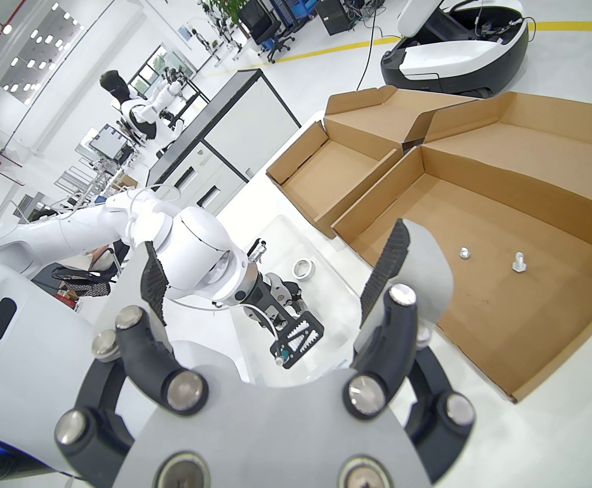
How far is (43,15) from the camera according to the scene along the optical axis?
139.16 inches

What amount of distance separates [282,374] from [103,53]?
6915mm

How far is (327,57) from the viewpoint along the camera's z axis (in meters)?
2.86

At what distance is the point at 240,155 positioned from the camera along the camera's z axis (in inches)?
38.59

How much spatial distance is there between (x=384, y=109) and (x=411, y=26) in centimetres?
110.3

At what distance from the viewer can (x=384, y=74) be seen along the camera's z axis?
4.818ft

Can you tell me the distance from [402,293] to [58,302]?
0.53 m

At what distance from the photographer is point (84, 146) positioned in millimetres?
4759

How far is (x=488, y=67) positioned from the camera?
1.09m

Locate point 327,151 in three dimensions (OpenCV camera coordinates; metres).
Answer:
(0.083, -0.264, 0.681)

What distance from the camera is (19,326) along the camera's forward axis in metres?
0.28

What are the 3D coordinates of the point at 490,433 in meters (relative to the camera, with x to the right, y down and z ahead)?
(0.212, 0.207, 0.260)

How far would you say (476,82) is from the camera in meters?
1.15

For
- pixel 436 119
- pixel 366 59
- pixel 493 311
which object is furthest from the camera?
pixel 366 59

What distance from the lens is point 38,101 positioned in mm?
4164

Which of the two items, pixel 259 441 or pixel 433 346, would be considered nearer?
pixel 259 441

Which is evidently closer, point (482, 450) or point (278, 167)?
point (482, 450)

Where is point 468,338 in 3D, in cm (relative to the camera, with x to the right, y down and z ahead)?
(21.7, 11.9, 31.1)

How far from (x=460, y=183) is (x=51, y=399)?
69.4cm

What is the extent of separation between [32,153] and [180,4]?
4575 millimetres

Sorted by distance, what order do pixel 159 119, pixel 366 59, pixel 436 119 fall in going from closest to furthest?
pixel 436 119, pixel 159 119, pixel 366 59

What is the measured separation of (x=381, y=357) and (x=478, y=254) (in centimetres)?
37.0

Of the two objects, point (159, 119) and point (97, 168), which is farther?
point (97, 168)
